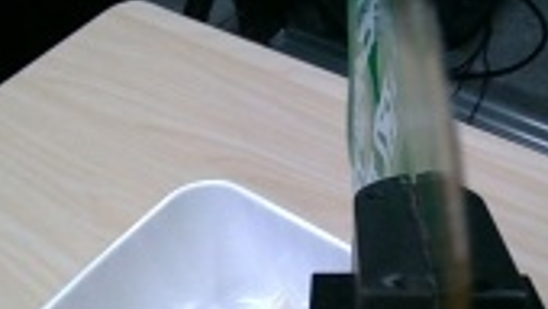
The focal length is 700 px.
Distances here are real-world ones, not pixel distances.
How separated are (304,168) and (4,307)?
0.200 meters

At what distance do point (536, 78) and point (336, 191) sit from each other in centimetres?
110.5

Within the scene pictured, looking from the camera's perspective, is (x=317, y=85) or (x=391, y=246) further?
(x=317, y=85)

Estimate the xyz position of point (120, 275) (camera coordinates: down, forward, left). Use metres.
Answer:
(0.057, 0.333, 0.070)

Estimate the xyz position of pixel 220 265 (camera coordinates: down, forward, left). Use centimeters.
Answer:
(6.0, 38.1, 2.8)

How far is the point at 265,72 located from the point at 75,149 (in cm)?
14.9

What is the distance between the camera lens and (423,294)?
7.9 cm

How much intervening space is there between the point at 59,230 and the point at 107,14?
234mm

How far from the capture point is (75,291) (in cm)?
31.4

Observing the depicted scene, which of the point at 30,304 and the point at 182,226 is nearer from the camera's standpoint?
the point at 182,226

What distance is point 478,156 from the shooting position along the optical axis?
1.465 feet

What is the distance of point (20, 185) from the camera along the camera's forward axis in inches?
19.54

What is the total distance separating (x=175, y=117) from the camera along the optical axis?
52.1cm

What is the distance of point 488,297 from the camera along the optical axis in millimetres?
75

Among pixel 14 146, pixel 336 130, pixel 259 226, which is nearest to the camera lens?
pixel 259 226

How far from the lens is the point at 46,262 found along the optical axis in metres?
0.446

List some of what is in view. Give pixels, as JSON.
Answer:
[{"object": "packet", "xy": [385, 1]}]

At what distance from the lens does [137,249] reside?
335 mm
